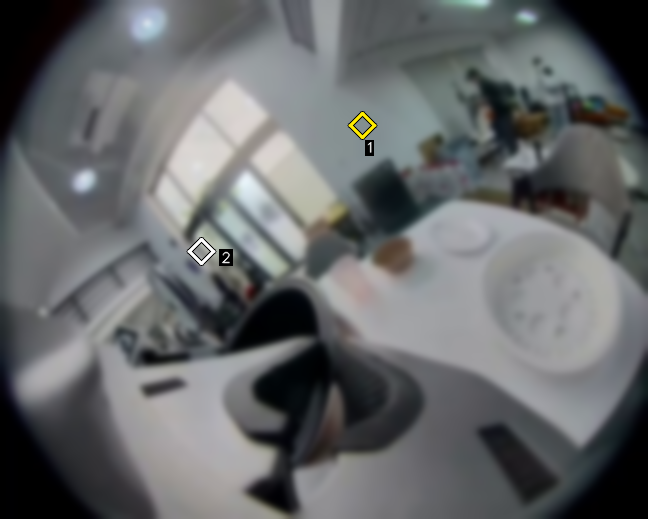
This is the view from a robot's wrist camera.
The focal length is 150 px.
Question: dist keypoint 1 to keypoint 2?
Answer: 5.37 m.

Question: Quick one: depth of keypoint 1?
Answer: 2.29 m.

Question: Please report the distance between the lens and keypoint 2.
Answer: 4.02 m.

